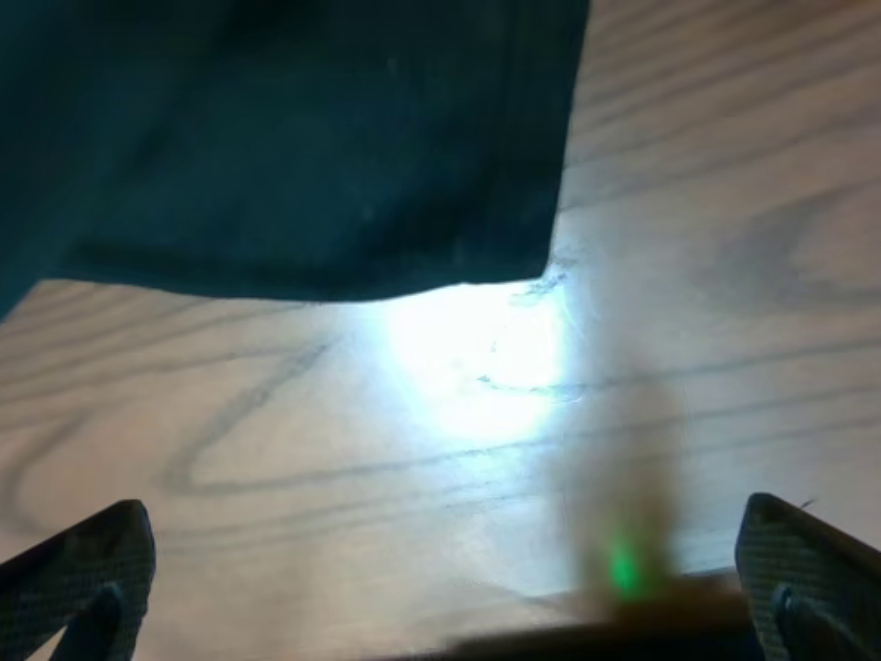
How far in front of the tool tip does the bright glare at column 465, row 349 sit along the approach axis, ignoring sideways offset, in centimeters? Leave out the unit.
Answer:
11.0
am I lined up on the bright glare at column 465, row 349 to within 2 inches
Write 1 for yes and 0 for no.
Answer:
1
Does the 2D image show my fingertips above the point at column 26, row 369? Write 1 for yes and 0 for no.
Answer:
0
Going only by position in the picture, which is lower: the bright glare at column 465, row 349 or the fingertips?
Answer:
the fingertips
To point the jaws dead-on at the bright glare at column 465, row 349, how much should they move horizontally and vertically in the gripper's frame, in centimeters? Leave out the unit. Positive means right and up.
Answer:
0.8, -2.0
